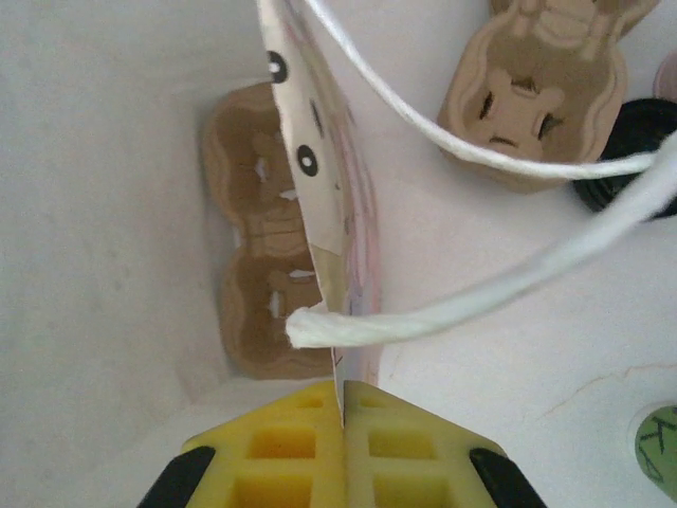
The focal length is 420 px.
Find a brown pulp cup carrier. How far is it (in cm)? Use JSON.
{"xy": [269, 279], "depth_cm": 32.8}
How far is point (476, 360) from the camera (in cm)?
34.1
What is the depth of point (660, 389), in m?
0.332
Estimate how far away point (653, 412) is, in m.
0.318
